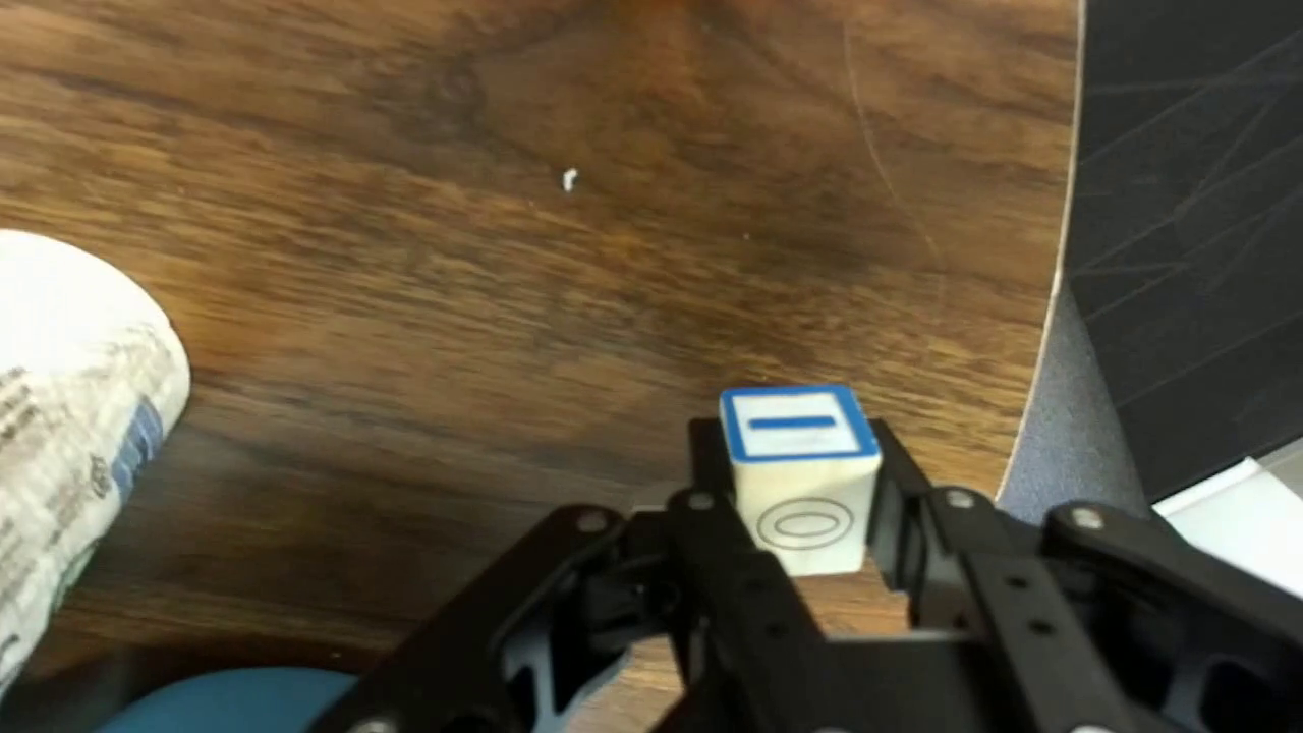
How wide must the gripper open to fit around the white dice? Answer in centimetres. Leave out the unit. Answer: 2.8
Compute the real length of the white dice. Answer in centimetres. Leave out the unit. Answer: 3.9
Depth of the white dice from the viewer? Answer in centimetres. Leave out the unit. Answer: 14.7
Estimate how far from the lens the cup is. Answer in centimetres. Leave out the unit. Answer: 13.5
